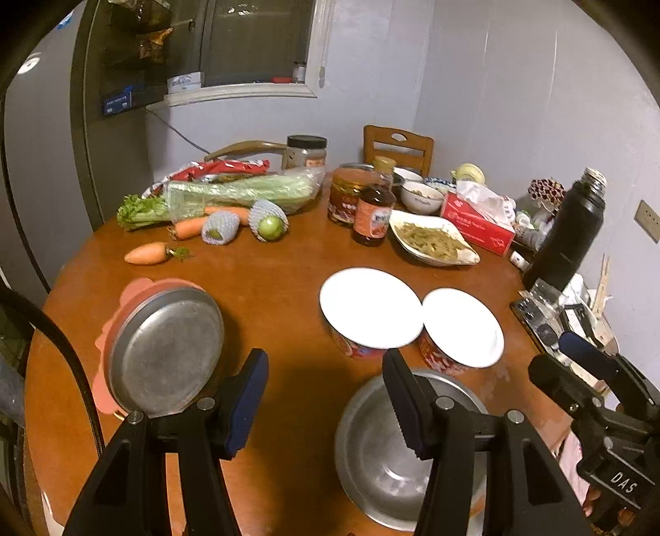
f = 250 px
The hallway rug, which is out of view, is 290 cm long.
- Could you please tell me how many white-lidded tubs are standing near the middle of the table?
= There are two white-lidded tubs near the middle of the table.
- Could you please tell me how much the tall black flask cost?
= I'm sorry, but the price of the flask can't be told from the photo.
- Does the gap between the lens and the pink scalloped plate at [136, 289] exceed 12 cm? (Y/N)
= Y
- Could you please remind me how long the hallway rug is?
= The hallway rug is 290 cm long, according to the note provided.
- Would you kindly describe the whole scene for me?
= A wooden table in a light-walled room holds vegetables, jars, tubs, metal bowls and a dish of food. A wooden chair stands behind it, and a window is set in the wall at the back. Black robotic grippers reach in from the bottom and right edges of the photo.
